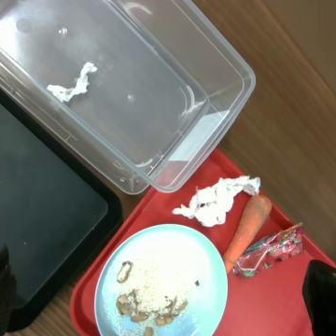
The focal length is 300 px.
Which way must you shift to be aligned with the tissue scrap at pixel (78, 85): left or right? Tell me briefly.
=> Going by the photo, left.
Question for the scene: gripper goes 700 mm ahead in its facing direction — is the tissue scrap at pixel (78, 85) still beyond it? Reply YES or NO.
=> NO
